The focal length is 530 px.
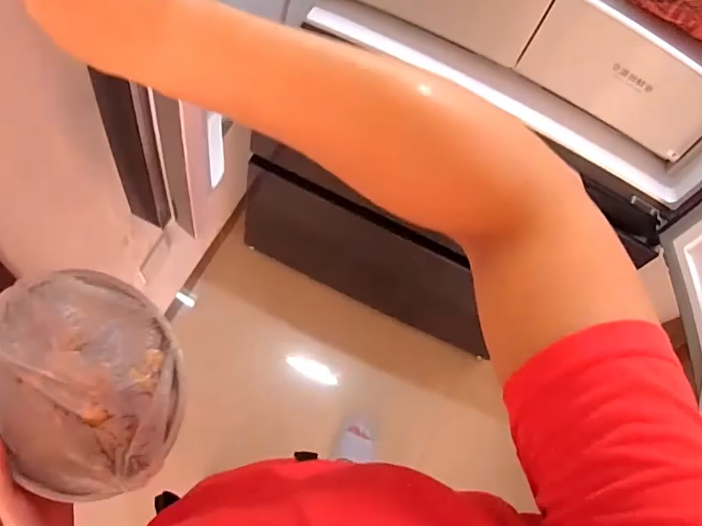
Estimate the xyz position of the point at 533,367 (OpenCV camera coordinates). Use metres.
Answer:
(0.079, 0.047, 0.218)

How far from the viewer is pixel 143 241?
93.4 cm

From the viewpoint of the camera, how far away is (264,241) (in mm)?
1373

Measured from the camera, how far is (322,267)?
1.372 meters

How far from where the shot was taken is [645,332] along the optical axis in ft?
0.661

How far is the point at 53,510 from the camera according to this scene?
0.383 metres

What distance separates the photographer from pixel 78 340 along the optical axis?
0.399 m

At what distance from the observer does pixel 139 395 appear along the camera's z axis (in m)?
0.400

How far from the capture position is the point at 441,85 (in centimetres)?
23.3

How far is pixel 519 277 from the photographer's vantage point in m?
0.227
